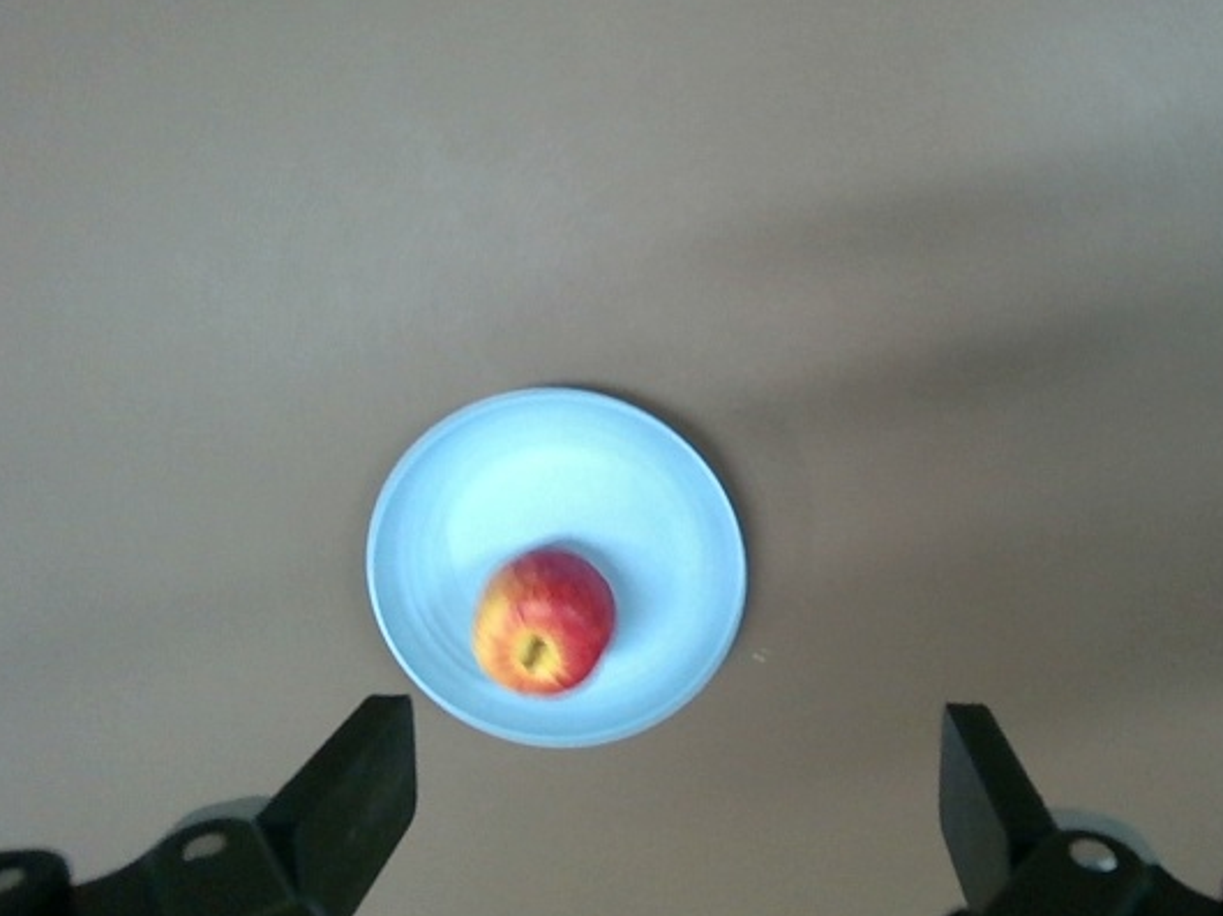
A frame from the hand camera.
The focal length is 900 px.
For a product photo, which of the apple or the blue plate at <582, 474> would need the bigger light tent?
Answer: The blue plate
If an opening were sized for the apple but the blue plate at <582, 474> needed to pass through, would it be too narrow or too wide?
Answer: Too narrow
